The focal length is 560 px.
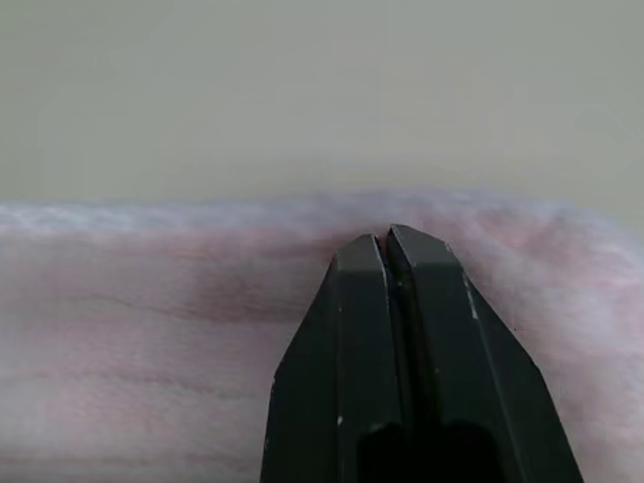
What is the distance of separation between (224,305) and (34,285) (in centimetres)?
3.3

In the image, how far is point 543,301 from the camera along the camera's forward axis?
0.302ft

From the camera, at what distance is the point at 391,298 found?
0.249 feet

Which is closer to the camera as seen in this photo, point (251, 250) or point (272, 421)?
point (272, 421)

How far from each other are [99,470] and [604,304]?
79mm

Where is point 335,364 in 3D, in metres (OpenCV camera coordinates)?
(0.002, 0.014, 0.064)

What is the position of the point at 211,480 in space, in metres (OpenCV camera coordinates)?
(-0.016, 0.034, 0.082)

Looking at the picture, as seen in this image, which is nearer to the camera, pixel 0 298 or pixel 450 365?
pixel 450 365

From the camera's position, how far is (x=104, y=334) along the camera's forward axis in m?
0.09

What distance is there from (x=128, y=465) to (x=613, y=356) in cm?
7.3

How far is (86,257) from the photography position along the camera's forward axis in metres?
0.10

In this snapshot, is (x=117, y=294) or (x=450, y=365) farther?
(x=117, y=294)

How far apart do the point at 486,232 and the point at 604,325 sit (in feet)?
0.08

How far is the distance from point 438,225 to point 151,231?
0.05m

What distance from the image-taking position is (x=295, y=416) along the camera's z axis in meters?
0.06

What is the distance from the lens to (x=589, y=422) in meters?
0.09

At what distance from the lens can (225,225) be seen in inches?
3.85

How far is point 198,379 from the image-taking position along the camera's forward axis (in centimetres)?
8.8

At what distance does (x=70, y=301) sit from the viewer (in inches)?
3.73

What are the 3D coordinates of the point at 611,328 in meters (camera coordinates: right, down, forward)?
(0.043, 0.013, 0.084)
